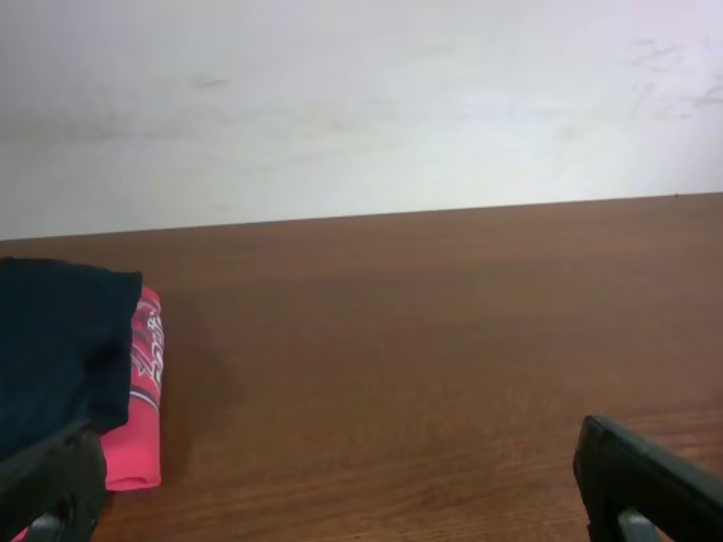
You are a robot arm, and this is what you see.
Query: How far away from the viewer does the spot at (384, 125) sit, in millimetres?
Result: around 590 mm
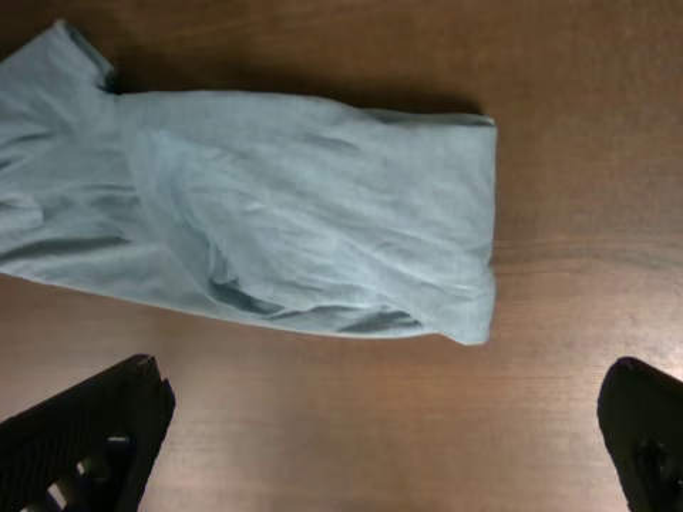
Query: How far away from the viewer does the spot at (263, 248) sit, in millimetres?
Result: around 292 mm
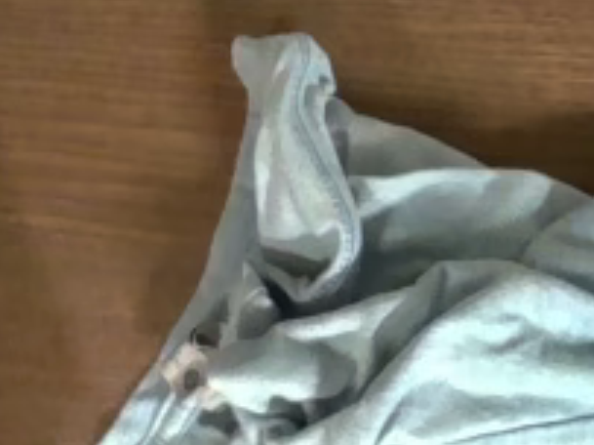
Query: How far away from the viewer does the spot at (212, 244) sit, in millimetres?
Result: around 295 mm
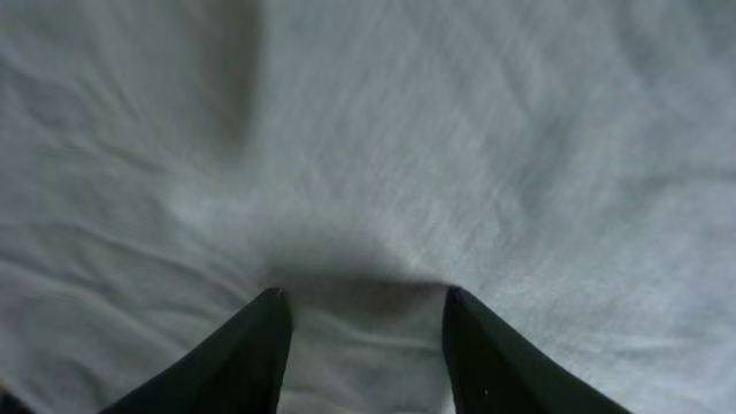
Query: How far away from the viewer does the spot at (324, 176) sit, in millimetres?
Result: around 100 mm
